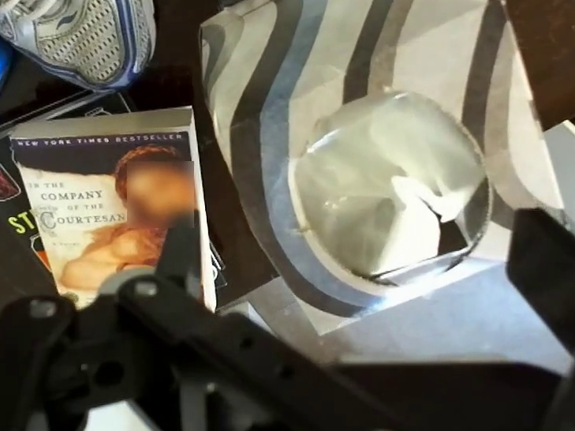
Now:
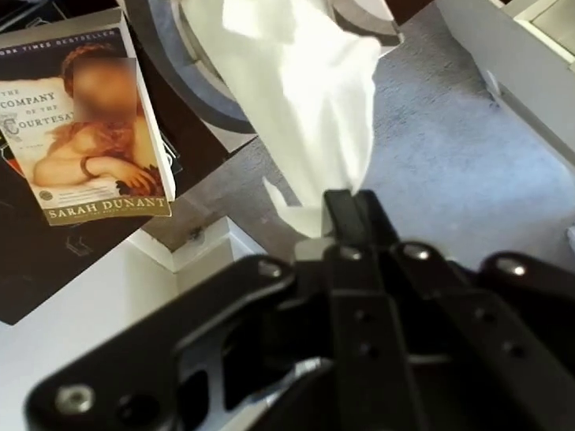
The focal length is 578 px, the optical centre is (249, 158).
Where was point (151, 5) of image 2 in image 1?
[263, 161]
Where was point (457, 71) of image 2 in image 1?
hidden
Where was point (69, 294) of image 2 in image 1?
hidden
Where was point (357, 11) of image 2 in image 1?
[522, 195]
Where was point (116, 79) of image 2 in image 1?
[173, 184]
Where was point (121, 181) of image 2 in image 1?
hidden
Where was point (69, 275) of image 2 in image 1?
hidden
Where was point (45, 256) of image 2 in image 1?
hidden
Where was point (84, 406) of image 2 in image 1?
on the gripper
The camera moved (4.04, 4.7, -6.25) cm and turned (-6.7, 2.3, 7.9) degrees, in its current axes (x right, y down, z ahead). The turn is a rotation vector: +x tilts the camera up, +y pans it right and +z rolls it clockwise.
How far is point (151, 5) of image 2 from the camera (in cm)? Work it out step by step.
Match in image 1: (263, 161)
Lens distortion: small
With the camera's turn undone = (263, 161) rotated by (6.7, -2.3, -7.9) degrees = (235, 93)
Disparity in y = 93 - 5 = 88 px
Pixels from centre = 93 - 158 = -65 px
Depth = (focal length * move down - pixels from centre * move ahead) / disparity = (578 * 4.7 - (-65) * (-6.25)) / 88 = (2716.6 - 406.25) / 88 = 2310.35 / 88 = 26.3 cm
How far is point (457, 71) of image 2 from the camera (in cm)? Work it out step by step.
Match in image 1: hidden, so can't triangulate
Estimated depth: about 162.8 cm
